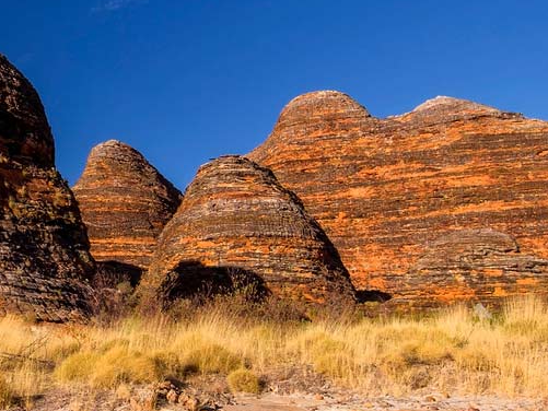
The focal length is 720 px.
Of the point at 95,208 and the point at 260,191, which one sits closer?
the point at 260,191

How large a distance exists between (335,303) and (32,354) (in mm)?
10864

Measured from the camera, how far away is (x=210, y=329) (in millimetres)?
9899

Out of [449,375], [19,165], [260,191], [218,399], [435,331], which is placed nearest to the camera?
[218,399]

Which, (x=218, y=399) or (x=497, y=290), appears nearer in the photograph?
(x=218, y=399)

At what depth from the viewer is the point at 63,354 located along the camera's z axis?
8197 mm

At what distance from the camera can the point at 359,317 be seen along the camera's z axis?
16.1 meters

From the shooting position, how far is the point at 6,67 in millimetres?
15733

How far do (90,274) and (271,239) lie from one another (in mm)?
6230

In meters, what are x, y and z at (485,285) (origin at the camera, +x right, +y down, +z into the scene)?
(6.87, 2.82, 28.12)

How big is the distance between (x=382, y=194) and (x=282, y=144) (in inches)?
249

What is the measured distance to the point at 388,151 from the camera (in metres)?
36.3

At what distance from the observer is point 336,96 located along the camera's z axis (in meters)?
40.6

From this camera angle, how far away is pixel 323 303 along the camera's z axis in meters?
18.1

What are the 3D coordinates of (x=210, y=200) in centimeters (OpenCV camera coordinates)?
(-188, -14, 2102)

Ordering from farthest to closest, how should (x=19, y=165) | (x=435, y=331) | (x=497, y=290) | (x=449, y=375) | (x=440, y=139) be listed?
(x=440, y=139) > (x=497, y=290) > (x=19, y=165) > (x=435, y=331) > (x=449, y=375)

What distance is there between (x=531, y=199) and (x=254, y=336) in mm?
24327

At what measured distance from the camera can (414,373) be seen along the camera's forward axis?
798cm

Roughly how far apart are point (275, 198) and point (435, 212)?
1328cm

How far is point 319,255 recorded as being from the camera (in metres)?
19.6

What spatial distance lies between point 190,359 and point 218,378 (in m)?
0.46

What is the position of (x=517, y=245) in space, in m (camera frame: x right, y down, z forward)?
(8.47, 1.50, 30.29)

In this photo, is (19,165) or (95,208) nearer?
(19,165)
